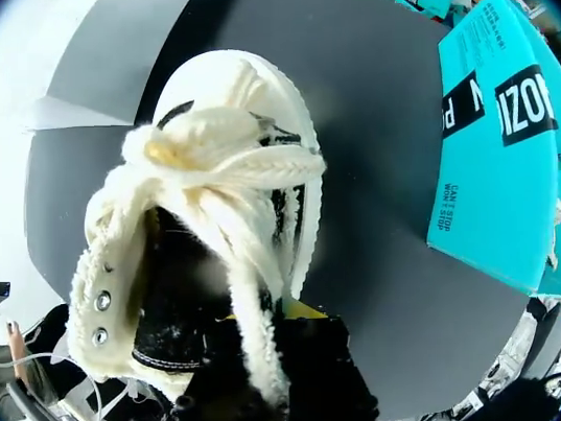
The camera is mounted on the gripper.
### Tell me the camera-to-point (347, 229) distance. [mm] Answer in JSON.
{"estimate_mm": 216}

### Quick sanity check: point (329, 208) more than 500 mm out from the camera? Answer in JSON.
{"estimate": false}

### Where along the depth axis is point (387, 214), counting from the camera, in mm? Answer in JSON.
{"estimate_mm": 211}

